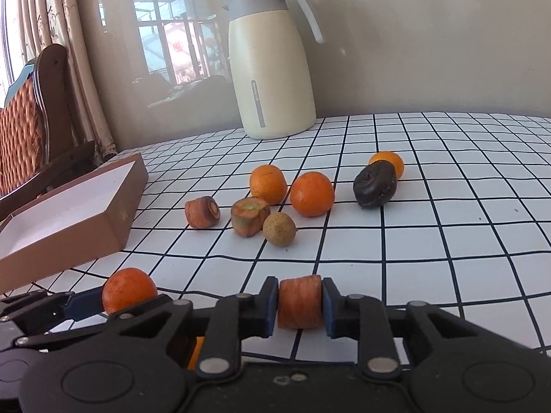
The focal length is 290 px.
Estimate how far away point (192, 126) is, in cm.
63.2
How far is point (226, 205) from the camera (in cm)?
29.7
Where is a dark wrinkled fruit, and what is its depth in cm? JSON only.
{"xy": [374, 184], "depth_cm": 22.9}
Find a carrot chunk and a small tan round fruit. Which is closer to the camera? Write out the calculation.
Carrot chunk: at (300, 301), depth ~ 13.3 cm
Small tan round fruit: at (279, 228), depth ~ 20.8 cm
Depths: 13.3 < 20.8
Closer to the camera: carrot chunk
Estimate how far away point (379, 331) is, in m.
0.072
